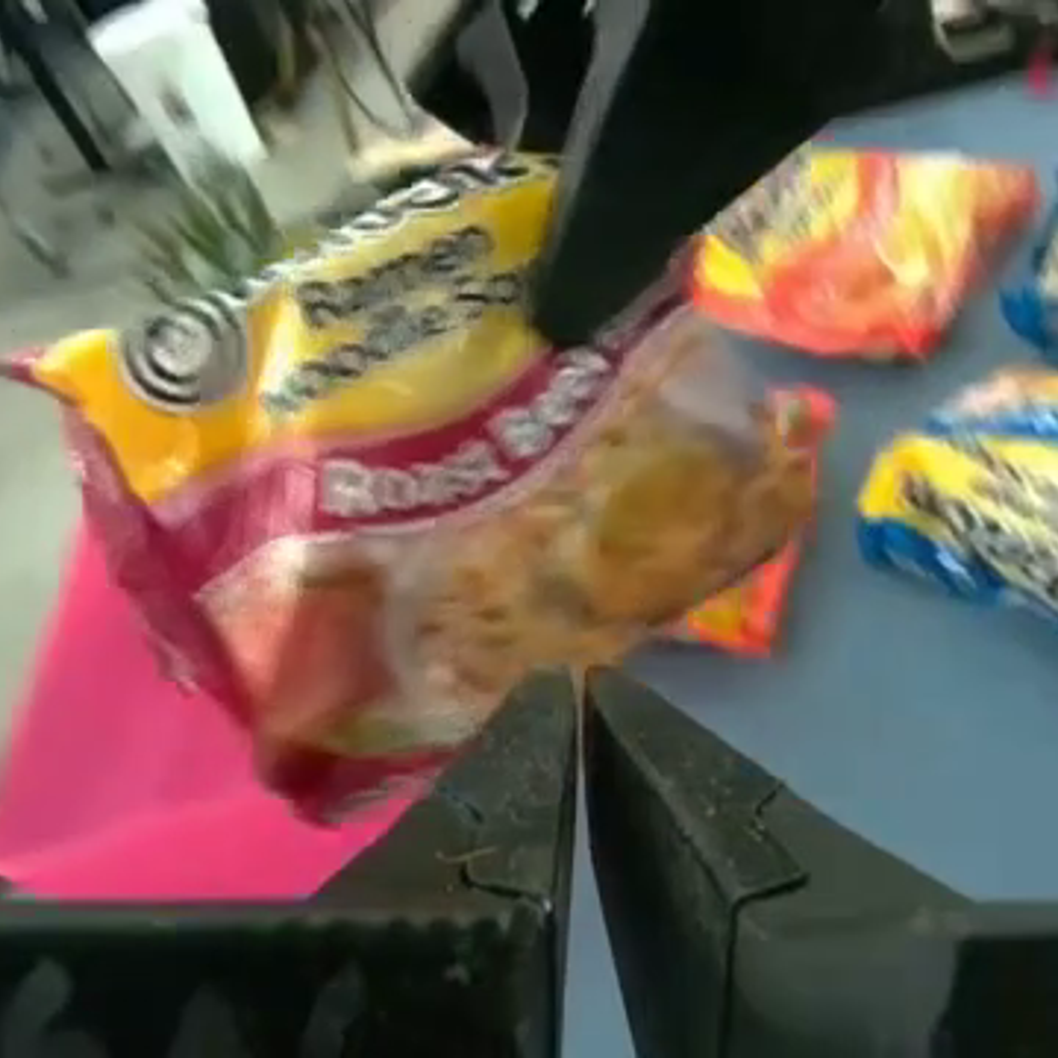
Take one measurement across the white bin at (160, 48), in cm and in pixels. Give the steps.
True size ≈ 38.4 cm
Opposite edges: (138, 108), (227, 69)
Size in the image = sqrt((227 - 138)^2 + (108 - 69)^2) = 97 px
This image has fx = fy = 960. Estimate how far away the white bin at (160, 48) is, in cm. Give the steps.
Distance = focal length * true size / size in the image = 960 * 38.4 / 97 = 380.0 cm
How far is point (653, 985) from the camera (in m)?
0.075
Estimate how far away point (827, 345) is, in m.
0.386
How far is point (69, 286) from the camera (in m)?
3.628
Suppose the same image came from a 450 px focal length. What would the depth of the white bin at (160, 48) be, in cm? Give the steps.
Distance = focal length * true size / size in the image = 450 * 38.4 / 97 = 178.1 cm
